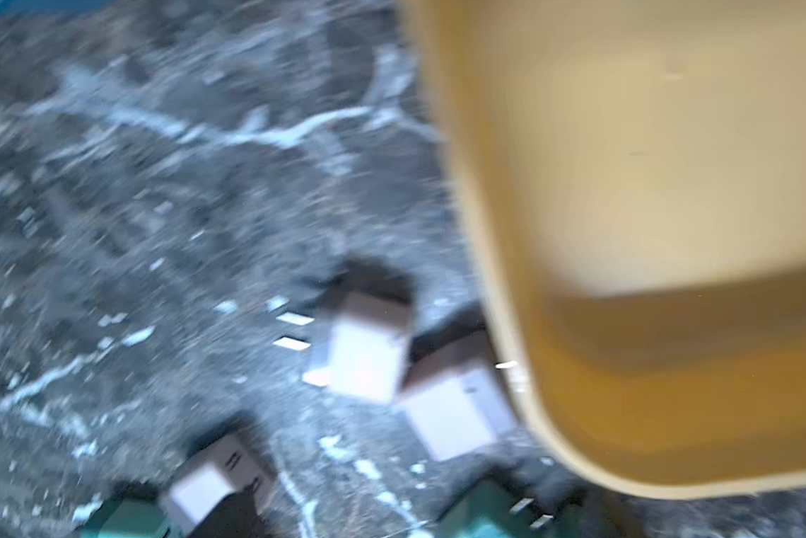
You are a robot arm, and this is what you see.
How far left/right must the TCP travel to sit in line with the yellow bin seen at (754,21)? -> 12.3 cm right
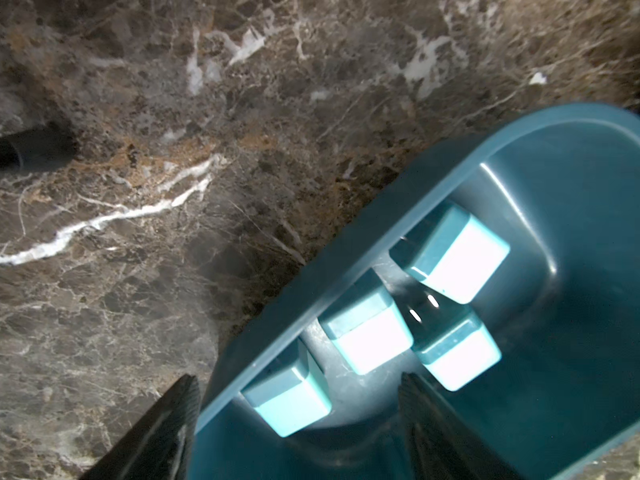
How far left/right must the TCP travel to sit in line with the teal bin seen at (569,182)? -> 13.2 cm right
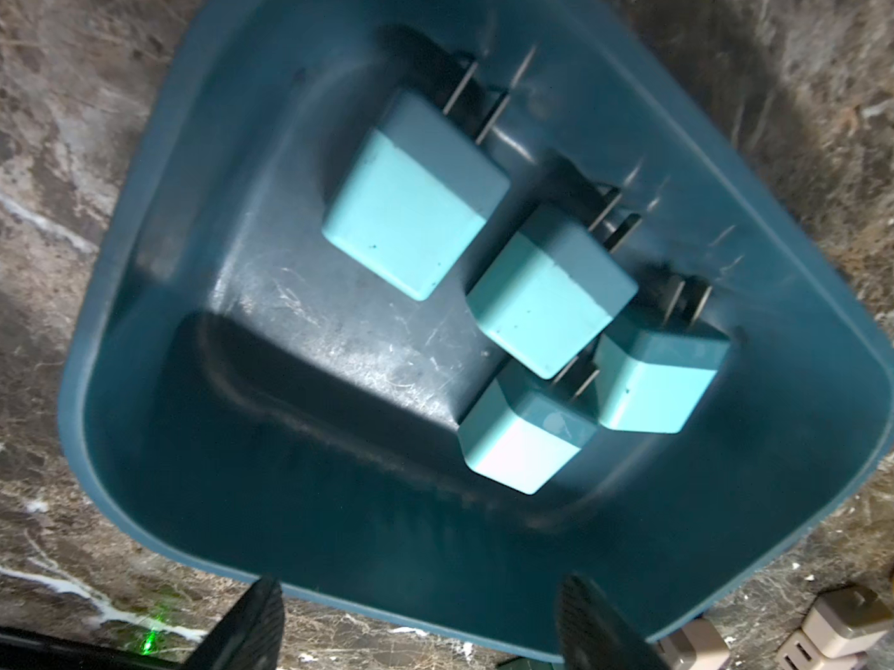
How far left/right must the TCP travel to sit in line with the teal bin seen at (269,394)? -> 6.0 cm left
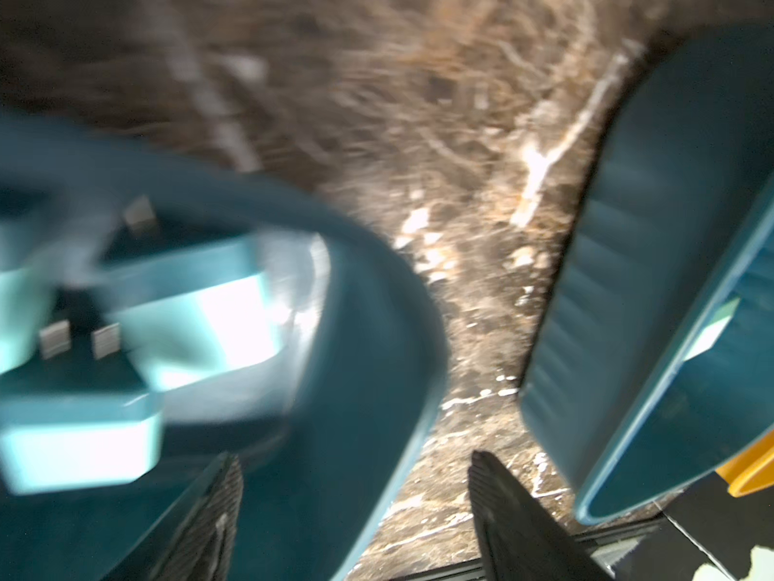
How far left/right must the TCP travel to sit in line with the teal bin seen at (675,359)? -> 11.4 cm right
